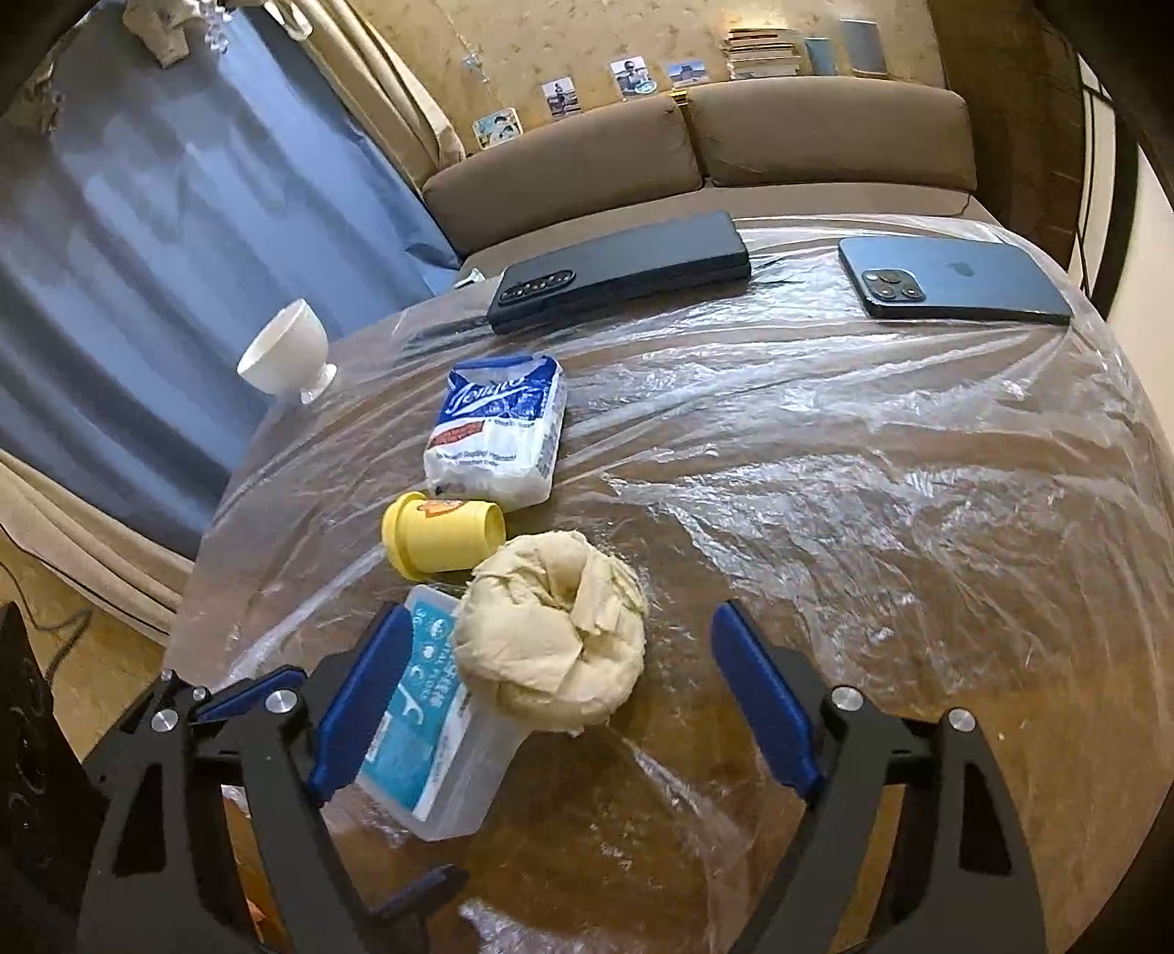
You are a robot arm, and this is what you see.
<question>Which side of the frame, left or right, would you cut away to lose the black phone while keeping the yellow cup seen at (x=440, y=544)?
[A] left [B] right</question>
<answer>[B] right</answer>
<question>If this photo were flipped top-to-bottom, would the white footed cup seen at (x=287, y=355) be to the right or left of the blue-and-white tissue pack?
[A] right [B] left</question>
<answer>[B] left</answer>
<question>If a robot told to pick up whichever of the yellow cup seen at (x=440, y=544) or the black phone is on the right grabbed the wrong one, which did it grab?
[A] the black phone [B] the yellow cup</question>
<answer>[B] the yellow cup</answer>
<question>If a function returns true when its first argument is farther from the camera, does `check(the white footed cup seen at (x=287, y=355), the blue-and-white tissue pack)` return true?
[A] no [B] yes</question>
<answer>[B] yes</answer>
<question>If a second camera were placed far out along the first camera's view direction, facing back at it, which object would it see as more distant, the black phone or the crumpled beige paper wad?
[A] the black phone [B] the crumpled beige paper wad</question>
<answer>[B] the crumpled beige paper wad</answer>
<question>Going from the bottom of the image toward the top, which do you get to later: the crumpled beige paper wad or the white footed cup seen at (x=287, y=355)?
[A] the crumpled beige paper wad [B] the white footed cup</question>
<answer>[B] the white footed cup</answer>
